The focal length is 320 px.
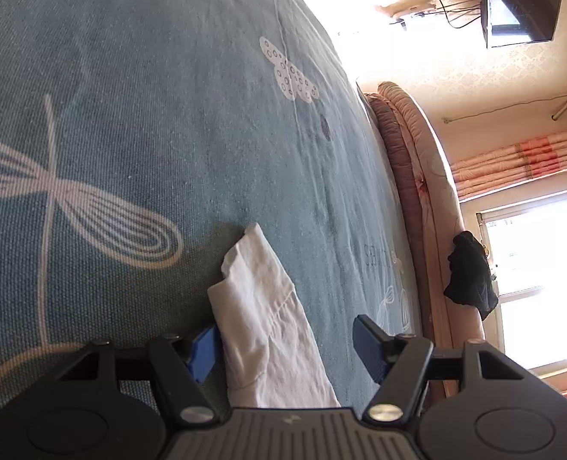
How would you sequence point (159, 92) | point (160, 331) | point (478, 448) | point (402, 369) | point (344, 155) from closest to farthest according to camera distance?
point (478, 448) < point (402, 369) < point (160, 331) < point (159, 92) < point (344, 155)

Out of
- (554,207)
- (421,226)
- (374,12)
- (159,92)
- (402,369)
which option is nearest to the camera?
(402,369)

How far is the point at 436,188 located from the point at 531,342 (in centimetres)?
210.4

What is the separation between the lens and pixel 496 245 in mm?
2144

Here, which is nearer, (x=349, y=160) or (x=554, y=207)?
(x=349, y=160)

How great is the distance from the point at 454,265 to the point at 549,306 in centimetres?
203.3

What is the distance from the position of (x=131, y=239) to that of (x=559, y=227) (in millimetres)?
2869

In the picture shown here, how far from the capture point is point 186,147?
0.152 meters

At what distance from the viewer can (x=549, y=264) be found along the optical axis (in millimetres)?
1878

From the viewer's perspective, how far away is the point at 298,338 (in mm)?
174

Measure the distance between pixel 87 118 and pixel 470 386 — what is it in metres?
0.153

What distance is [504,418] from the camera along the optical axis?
0.047 meters

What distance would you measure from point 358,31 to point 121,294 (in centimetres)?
150.9

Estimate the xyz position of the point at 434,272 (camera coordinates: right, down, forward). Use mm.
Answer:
(425, 116, 824)

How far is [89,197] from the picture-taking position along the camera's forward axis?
99 mm

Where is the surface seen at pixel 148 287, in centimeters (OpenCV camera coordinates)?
(-5.2, 2.2, 11.4)

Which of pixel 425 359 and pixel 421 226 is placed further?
pixel 421 226

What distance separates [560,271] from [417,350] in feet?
9.127

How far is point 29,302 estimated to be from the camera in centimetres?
7.1

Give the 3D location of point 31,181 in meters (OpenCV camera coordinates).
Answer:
(-0.082, -0.017, 0.080)

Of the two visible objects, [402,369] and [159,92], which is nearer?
[402,369]

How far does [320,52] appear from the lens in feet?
1.566

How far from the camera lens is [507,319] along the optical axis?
6.608 feet
